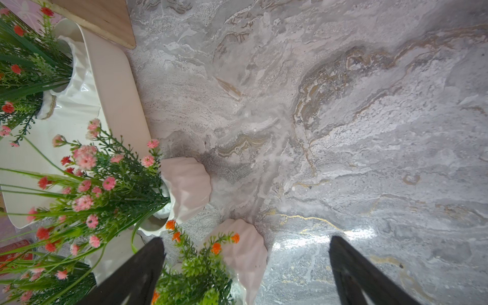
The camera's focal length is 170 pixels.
Determine whether the pink-blossomed pot at pixel (185, 177) is positioned to the right of the gripper in the frame. Write 1 for yes and 0 for no. -> 0
How far forward until the jaws are level with the pink-blossomed pot at pixel (185, 177)? Answer in centimeters. Digits only. -> 12.3
